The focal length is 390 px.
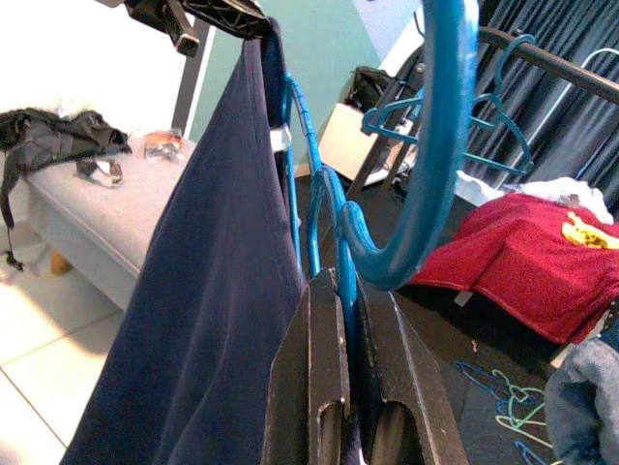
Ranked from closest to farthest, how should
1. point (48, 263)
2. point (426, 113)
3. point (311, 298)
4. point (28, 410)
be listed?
point (426, 113) < point (311, 298) < point (28, 410) < point (48, 263)

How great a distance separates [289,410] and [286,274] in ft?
0.171

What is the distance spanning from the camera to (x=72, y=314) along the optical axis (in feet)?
3.349

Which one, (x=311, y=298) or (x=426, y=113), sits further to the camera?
(x=311, y=298)

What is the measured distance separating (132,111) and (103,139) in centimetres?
23.3

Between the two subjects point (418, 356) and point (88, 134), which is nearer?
point (418, 356)

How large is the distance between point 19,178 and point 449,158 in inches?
42.74

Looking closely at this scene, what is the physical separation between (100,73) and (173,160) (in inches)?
11.39

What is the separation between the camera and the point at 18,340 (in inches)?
35.87

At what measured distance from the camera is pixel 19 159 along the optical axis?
2.740 ft

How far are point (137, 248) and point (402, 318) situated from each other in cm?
80.0

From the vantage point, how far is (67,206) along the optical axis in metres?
0.835

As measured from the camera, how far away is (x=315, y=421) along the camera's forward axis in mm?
61

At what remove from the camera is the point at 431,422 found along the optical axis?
61 mm

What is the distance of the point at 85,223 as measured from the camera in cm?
81.5

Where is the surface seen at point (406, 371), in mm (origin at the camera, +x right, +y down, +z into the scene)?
(16, 24, 68)

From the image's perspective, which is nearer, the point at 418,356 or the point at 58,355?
the point at 418,356

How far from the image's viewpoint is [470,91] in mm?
56

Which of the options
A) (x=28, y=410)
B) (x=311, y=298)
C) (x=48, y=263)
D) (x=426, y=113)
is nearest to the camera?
(x=426, y=113)

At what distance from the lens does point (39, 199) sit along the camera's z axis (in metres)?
0.897

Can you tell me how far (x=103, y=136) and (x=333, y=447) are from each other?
1.104 metres

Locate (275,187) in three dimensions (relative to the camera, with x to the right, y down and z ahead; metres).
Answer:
(-0.013, -0.015, 0.132)

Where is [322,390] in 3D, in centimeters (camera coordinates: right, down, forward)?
(0.2, 2.6, 6.4)
